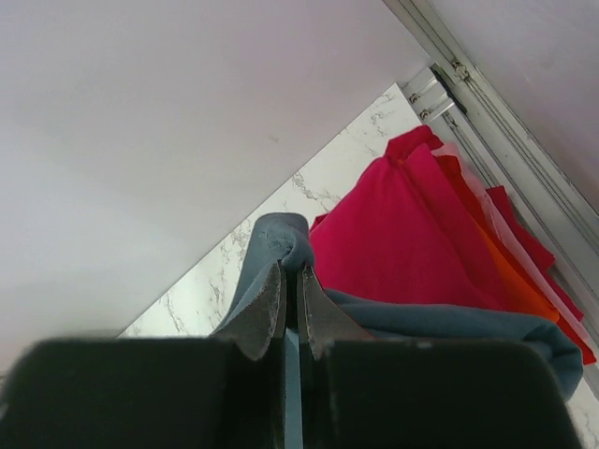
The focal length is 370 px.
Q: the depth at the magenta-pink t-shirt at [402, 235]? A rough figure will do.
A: 13 inches
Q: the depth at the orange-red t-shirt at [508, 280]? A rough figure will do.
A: 11 inches
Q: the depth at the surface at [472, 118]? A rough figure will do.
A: 17 inches
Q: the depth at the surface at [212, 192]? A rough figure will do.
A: 22 inches
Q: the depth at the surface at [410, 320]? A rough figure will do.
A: 7 inches
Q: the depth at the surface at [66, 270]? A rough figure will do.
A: 24 inches
